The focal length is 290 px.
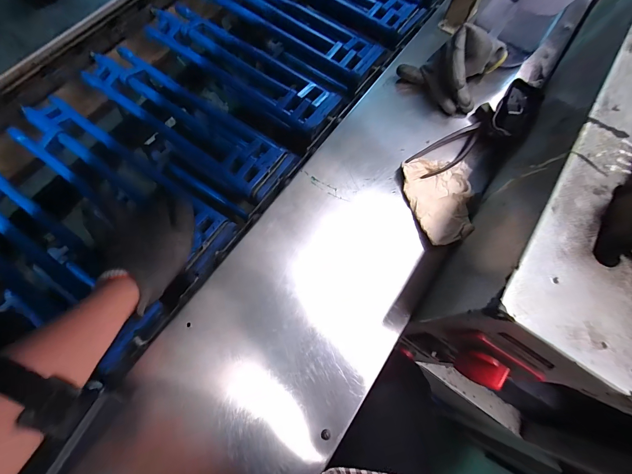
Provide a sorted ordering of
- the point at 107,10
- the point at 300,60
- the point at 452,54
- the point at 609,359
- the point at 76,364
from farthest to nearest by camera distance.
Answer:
the point at 300,60
the point at 107,10
the point at 452,54
the point at 76,364
the point at 609,359

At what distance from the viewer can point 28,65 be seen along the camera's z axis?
45.5 centimetres

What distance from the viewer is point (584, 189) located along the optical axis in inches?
9.53

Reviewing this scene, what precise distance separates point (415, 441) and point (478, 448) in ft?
0.600

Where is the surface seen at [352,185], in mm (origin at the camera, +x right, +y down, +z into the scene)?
(50, -72, 408)

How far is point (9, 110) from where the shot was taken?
46.2 cm

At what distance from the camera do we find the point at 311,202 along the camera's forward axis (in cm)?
39.4

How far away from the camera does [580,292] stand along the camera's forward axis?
0.210 metres

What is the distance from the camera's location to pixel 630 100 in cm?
27.7

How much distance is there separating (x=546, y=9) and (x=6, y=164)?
0.900 metres

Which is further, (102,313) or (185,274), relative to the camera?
(185,274)

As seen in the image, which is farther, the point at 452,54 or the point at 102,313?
the point at 452,54

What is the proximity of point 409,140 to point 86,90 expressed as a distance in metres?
0.604

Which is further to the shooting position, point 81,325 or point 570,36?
point 570,36

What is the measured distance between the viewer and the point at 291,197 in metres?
0.391

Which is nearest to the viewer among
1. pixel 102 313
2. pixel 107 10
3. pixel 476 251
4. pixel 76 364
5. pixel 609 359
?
pixel 609 359

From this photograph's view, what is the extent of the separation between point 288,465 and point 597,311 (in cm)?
49.8

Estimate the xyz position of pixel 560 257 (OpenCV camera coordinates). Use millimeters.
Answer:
(183, 16, 221)

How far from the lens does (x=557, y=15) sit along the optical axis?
424 millimetres

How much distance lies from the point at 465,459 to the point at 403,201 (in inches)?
36.62

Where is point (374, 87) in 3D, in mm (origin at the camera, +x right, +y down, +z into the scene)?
(95, -241, 475)

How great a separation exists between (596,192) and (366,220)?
9.08 inches

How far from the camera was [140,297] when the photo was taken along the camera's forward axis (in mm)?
306
